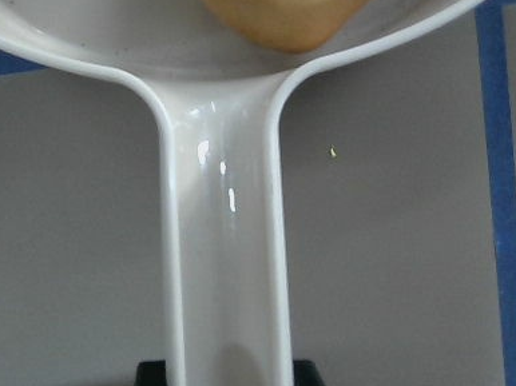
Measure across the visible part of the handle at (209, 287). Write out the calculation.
Actual size ≈ 2.7 cm
Opposite edges: (166, 289), (285, 285)
Apparent size = √((285 - 166)² + (289 - 285)²) = 119 px
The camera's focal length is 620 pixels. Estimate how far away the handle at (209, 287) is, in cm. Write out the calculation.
Depth = focal length × actual size / apparent size = 620 × 2.7 / 119 = 14.1 cm
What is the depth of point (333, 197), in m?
0.240
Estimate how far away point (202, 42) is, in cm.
20.1
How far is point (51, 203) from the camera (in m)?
0.243
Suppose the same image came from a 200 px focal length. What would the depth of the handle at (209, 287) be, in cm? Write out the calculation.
Depth = focal length × actual size / apparent size = 200 × 2.7 / 119 = 4.5 cm
